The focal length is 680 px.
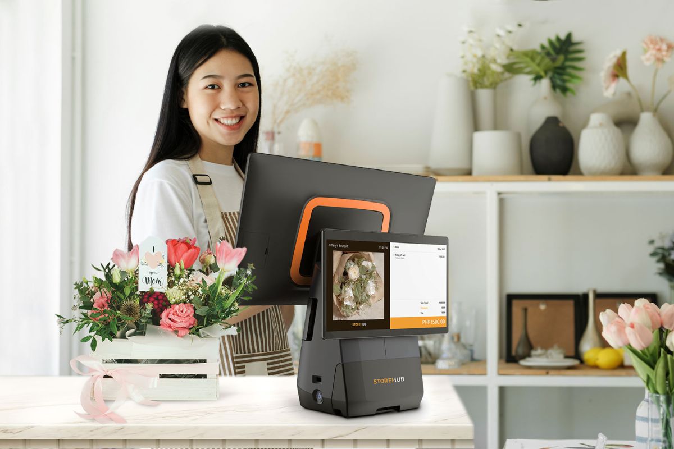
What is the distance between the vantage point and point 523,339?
9.89 ft

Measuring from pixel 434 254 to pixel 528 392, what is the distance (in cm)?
222

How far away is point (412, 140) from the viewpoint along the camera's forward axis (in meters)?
3.22

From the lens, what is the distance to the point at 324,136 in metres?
3.24

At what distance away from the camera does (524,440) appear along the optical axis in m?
1.78

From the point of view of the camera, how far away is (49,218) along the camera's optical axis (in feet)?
10.2

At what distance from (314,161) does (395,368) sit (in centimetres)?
38

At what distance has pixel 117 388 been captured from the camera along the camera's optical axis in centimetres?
112

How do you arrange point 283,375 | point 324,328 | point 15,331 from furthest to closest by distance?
1. point 15,331
2. point 283,375
3. point 324,328

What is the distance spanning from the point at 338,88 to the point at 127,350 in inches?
88.6

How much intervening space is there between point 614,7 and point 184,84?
225 centimetres

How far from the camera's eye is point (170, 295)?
112cm

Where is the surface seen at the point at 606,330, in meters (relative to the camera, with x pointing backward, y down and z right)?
(-1.37, 0.21, 0.54)

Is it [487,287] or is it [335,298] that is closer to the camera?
[335,298]

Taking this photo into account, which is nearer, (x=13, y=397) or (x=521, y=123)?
(x=13, y=397)

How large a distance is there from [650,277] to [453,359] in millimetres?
1001

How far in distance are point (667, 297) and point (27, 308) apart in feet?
9.24

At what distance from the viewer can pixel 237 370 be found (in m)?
1.68

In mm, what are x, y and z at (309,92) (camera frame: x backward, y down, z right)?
(-3160, -614, -129)

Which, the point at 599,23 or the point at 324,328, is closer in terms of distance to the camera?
the point at 324,328

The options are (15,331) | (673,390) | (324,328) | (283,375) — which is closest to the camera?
(324,328)

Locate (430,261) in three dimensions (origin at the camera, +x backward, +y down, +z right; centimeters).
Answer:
(-119, 6, 16)

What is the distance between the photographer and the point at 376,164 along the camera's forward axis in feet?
10.4
